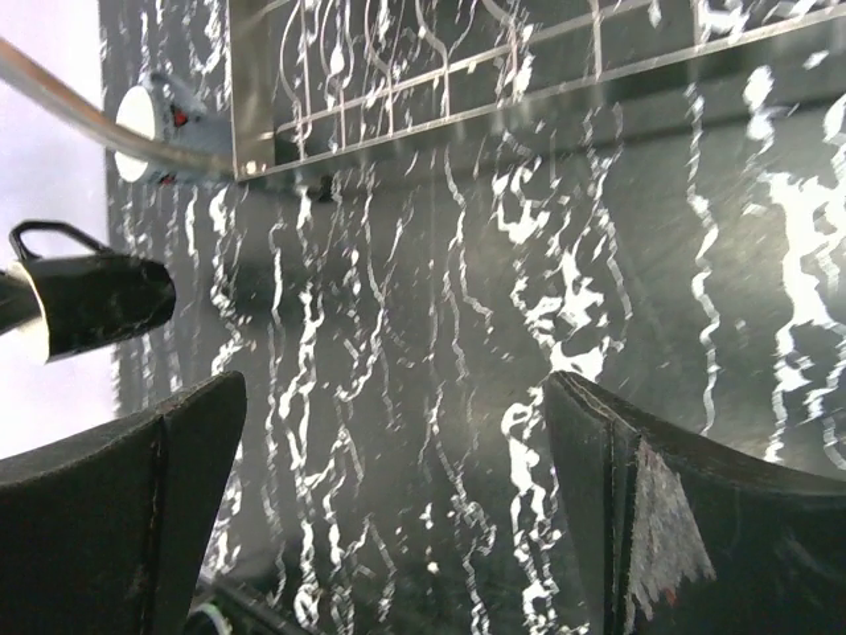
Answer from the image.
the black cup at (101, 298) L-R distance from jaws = 25.2 cm left
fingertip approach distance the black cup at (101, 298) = 20.6 cm
